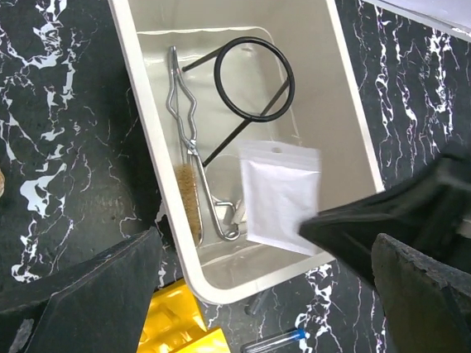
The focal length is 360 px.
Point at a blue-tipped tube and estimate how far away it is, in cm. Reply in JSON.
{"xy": [266, 345], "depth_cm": 44.8}
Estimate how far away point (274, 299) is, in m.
0.461
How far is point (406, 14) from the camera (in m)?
0.620
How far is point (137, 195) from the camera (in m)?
0.399
